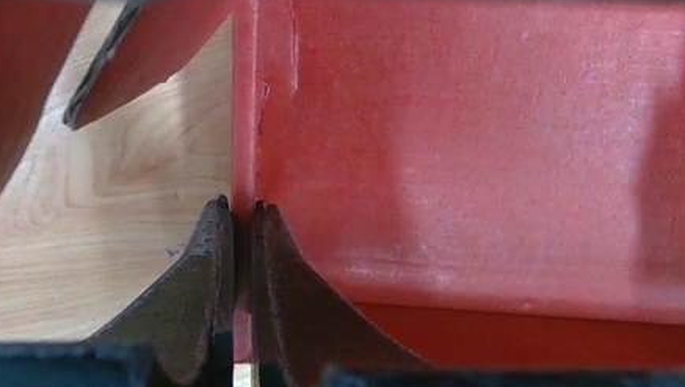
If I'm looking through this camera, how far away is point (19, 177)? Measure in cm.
It's about 14.2 cm away.
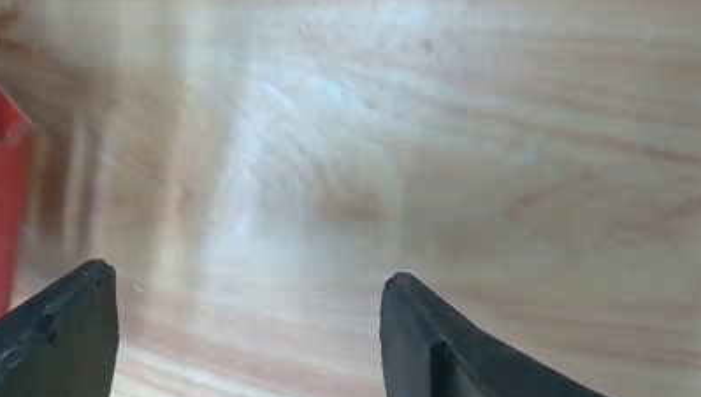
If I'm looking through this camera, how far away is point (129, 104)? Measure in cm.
It's about 17.9 cm away.
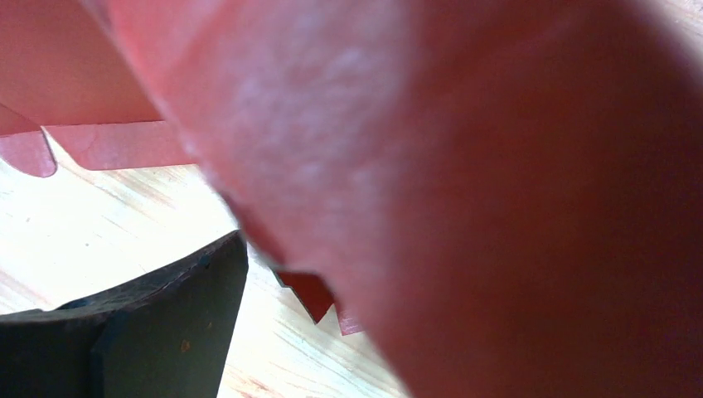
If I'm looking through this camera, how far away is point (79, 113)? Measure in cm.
It's about 18.0 cm away.
